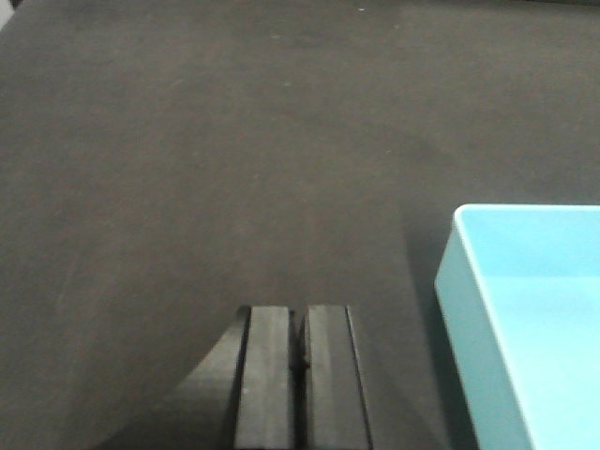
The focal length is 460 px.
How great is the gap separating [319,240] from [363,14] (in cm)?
49.4

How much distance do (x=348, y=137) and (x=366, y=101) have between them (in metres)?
0.082

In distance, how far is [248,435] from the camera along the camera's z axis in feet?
0.245

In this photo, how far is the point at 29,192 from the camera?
1.632 ft

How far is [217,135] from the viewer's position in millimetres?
576

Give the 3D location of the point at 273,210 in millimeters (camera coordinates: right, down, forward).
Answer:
(-17, 7, 505)

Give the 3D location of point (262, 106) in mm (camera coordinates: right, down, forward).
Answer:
(-35, -130, 621)

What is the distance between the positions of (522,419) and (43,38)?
2.442 ft

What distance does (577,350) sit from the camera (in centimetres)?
42.1

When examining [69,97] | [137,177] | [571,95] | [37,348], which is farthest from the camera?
[571,95]

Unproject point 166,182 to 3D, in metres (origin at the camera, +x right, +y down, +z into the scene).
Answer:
(-0.137, -0.024, 0.521)

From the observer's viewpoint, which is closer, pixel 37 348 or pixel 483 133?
pixel 37 348

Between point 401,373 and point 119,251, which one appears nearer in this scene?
point 401,373

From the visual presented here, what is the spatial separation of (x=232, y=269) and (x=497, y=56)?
1.866 ft

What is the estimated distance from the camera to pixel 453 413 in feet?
1.248

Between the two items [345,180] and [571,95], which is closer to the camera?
[345,180]

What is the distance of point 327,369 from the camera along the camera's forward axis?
0.088m

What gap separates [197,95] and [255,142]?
0.391ft

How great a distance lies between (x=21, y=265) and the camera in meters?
0.440

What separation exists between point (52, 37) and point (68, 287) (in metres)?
0.440

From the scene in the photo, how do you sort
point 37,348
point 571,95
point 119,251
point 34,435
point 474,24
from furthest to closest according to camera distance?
point 474,24, point 571,95, point 119,251, point 37,348, point 34,435

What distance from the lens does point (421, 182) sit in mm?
551

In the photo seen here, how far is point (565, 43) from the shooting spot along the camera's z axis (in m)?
0.788
